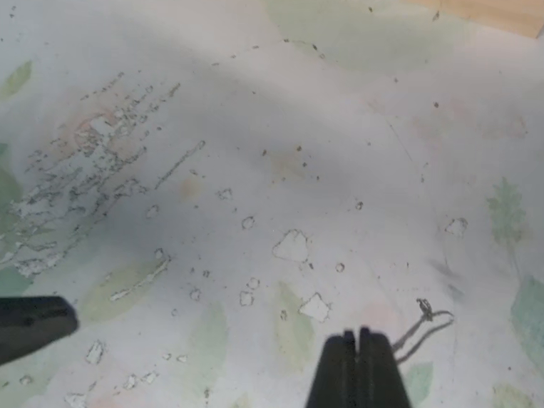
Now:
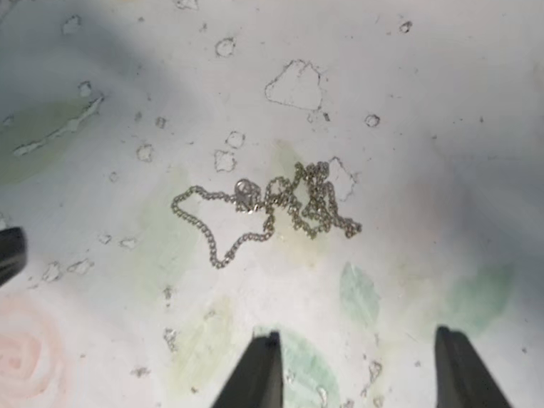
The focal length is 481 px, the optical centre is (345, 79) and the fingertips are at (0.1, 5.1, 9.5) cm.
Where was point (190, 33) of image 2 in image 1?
[226, 214]
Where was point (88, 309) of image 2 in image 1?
out of view
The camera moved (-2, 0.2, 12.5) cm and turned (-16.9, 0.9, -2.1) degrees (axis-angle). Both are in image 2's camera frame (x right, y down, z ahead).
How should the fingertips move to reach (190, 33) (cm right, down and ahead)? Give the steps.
In image 1: (226, 214)
Lens distortion: small, but non-square pixels can throw off triangulation
Depth ~ 19.2 cm
Right of the camera = (x - centre x) * depth / focal length = (190 - 345) * 19.2 / 481 = -6.2 cm
Down from the camera = (y - centre y) * depth / focal length = (33 - 79) * 19.2 / 481 = -1.8 cm
From the fingertips = (right, down, depth) - fingertips = (-6.2, -1.8, 19.2) - (0.1, 5.1, 9.5) = (-6.3, -6.9, 9.7) cm
Would closing now pinch that exact spot? no
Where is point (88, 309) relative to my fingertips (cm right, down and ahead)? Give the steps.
In image 1: out of view, so can't triangulate
Depth ~ 18.1 cm
Right of the camera ~ -9.7 cm
Down from the camera ~ 8.1 cm
From the fingertips = (right, down, depth) - fingertips = (-9.7, 8.1, 18.1) - (0.1, 5.1, 9.5) = (-9.8, 3.0, 8.6) cm
Would closing now pinch that exact spot? no
